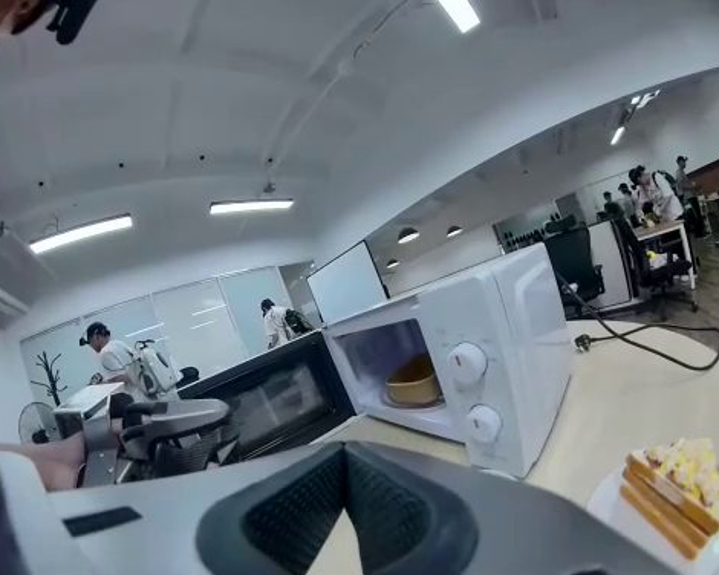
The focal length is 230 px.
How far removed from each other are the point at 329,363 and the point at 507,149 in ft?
10.539

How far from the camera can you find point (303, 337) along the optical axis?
51.7 cm

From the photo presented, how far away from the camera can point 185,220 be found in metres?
3.345

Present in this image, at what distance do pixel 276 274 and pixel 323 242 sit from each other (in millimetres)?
1167

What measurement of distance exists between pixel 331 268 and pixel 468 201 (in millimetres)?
2531

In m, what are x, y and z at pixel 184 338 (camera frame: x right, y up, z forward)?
(-2.651, -0.700, 2.908)

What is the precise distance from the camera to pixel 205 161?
9.099 feet

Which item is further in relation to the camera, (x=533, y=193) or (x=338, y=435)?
(x=533, y=193)

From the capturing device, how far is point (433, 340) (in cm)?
24.7

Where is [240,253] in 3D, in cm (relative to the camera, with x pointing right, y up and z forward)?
(-212.5, 66.7, 391.3)

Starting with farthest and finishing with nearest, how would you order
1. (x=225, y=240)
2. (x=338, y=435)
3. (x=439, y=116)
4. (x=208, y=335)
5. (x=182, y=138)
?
(x=225, y=240), (x=208, y=335), (x=439, y=116), (x=182, y=138), (x=338, y=435)

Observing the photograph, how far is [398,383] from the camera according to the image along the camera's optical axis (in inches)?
17.47

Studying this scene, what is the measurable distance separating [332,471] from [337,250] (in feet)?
14.803

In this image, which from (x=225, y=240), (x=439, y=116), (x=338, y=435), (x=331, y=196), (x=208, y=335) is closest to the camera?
(x=338, y=435)

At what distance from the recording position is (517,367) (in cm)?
19.1

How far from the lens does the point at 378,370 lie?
0.586 metres

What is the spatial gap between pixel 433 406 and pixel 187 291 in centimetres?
403.0

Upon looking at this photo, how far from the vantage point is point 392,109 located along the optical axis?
3.097 meters

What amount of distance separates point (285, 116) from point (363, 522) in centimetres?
369.8

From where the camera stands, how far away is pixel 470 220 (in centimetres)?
369.5

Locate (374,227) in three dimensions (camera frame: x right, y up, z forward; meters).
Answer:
(0.246, 1.023, 3.901)

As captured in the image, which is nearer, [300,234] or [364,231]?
[364,231]

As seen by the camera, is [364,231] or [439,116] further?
[364,231]
